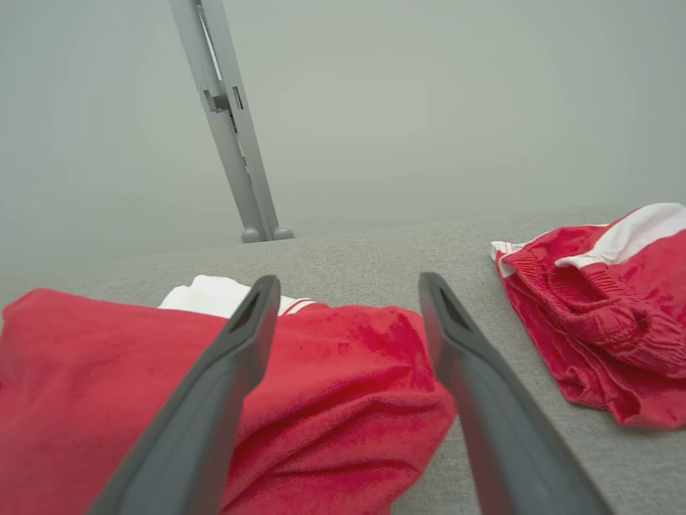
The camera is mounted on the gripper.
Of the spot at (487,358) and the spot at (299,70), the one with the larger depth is the spot at (299,70).
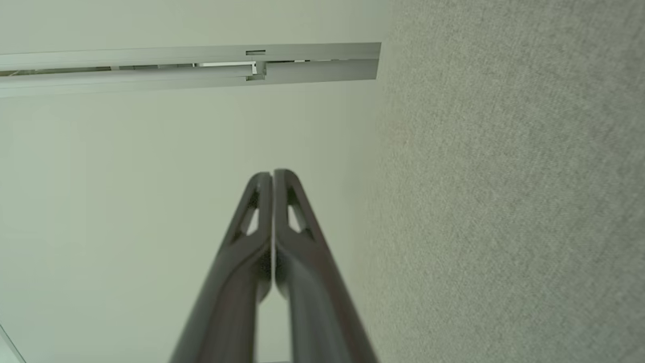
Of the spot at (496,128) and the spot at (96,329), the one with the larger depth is the spot at (96,329).
